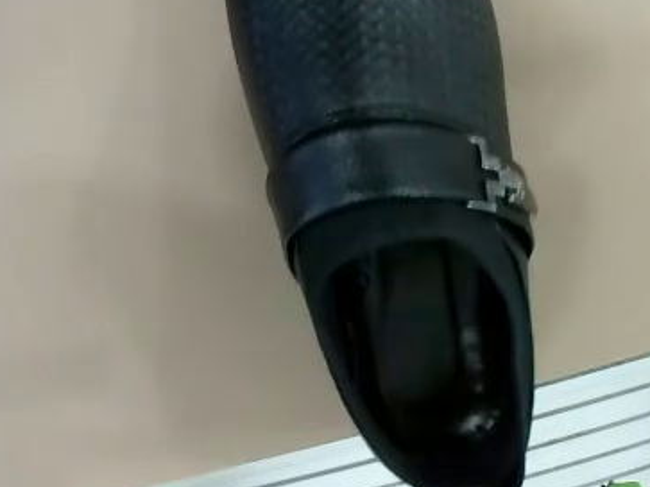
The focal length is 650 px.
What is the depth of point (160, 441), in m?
0.302
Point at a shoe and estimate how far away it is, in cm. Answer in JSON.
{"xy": [394, 197], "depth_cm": 16.4}
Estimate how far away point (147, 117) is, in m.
0.228
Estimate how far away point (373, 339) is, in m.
0.192
